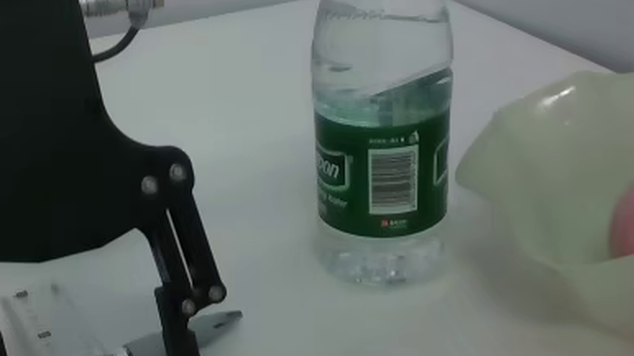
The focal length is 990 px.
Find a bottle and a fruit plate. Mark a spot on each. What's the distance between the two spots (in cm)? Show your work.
Bottle: at (381, 53), depth ≈ 40.2 cm
Fruit plate: at (557, 156), depth ≈ 47.8 cm
Offset in the image plane ≈ 10.3 cm
Depth offset = 47.8 - 40.2 = 7.6 cm
Straight-line distance = sqrt(offset in the image plane^2 + depth offset^2) = sqrt(10.3^2 + 7.6^2) = 12.8 cm
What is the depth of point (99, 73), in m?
0.742
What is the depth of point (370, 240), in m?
0.438
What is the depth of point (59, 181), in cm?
29.8
